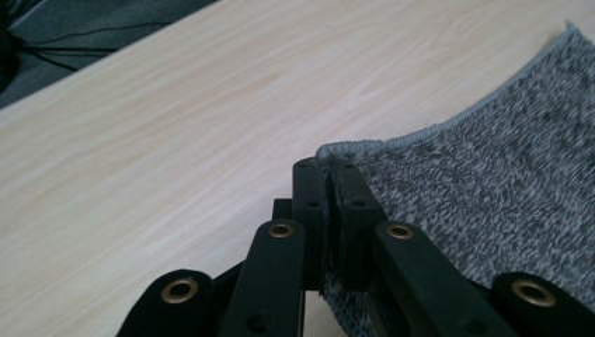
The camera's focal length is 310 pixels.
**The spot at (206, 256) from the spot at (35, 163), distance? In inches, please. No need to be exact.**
Roughly 6 inches in a straight line.

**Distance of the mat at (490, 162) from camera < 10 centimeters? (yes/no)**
No.

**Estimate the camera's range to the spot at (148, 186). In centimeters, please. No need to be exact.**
Around 21 centimeters.

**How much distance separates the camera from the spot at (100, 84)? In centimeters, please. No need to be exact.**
Roughly 26 centimeters.

